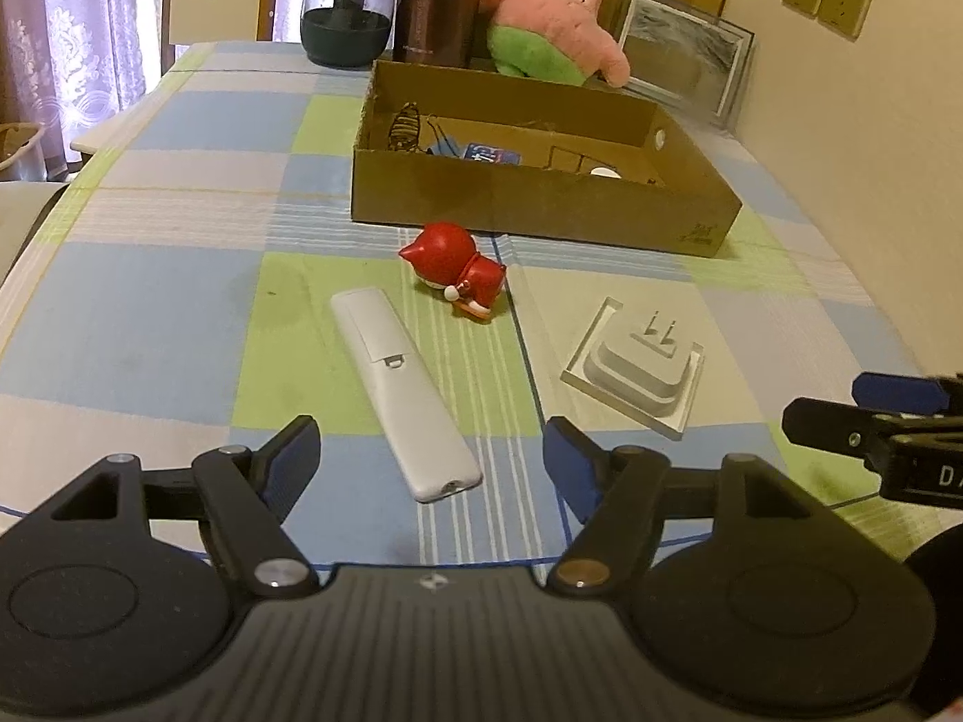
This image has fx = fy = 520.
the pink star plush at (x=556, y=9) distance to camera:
587 millimetres
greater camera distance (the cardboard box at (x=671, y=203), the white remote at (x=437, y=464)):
The cardboard box
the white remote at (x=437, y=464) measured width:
35 millimetres
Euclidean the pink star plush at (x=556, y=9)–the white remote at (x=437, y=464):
592 millimetres
